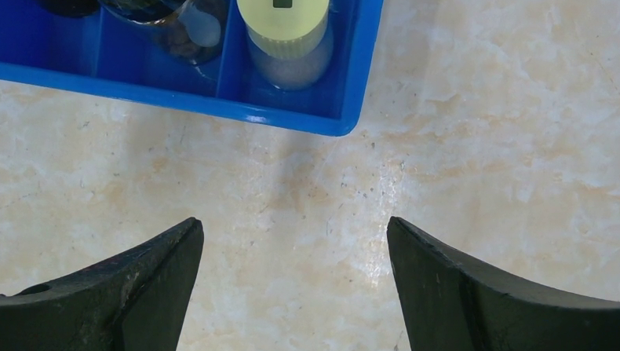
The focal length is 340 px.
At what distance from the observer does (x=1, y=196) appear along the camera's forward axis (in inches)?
11.59

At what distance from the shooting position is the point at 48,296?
64mm

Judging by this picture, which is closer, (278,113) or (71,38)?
(278,113)

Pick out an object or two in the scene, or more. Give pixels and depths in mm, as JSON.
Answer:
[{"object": "cream-capped bottle", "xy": [283, 14], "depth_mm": 167}]

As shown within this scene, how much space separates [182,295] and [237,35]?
0.590 ft

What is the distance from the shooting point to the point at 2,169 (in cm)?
29.2

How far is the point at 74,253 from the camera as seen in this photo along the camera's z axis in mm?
298

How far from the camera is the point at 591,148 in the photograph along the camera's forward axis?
282 mm

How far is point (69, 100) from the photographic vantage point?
0.285 m

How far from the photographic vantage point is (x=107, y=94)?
0.653ft

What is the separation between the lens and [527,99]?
0.916 ft

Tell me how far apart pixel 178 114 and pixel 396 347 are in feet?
0.916

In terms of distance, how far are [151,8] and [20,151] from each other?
0.216 m

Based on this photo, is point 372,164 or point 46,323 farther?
point 372,164

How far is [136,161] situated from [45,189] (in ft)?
0.289

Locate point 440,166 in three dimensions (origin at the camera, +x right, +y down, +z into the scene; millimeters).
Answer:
(109, -8, 286)

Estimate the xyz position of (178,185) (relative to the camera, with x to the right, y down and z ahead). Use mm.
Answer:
(-114, 9, 291)

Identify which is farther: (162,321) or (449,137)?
(449,137)
